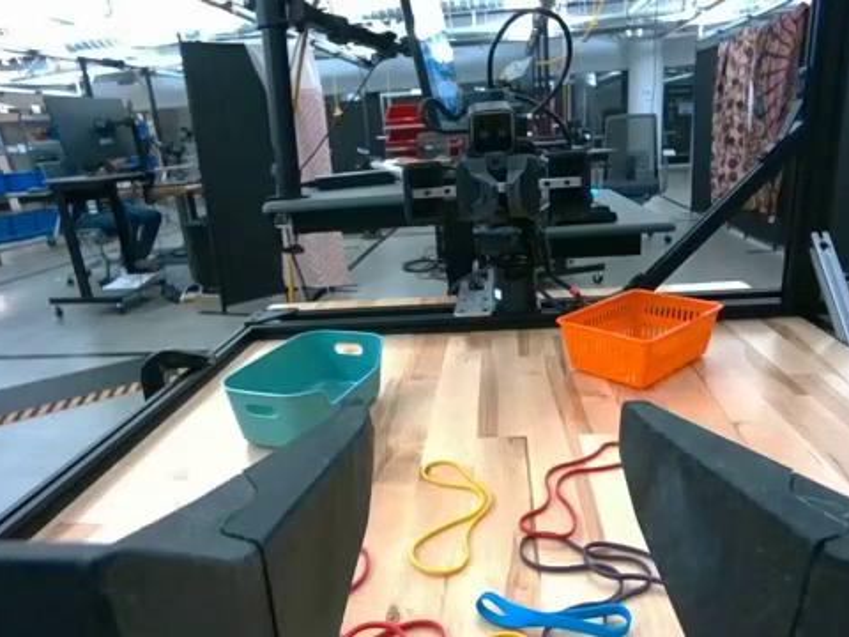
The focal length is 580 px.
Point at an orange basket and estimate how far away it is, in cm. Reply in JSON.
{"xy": [628, 344], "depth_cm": 55.0}
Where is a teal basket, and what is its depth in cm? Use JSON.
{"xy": [319, 372], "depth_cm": 62.4}
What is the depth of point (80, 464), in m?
0.47
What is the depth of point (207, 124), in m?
3.27
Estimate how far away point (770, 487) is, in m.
0.07
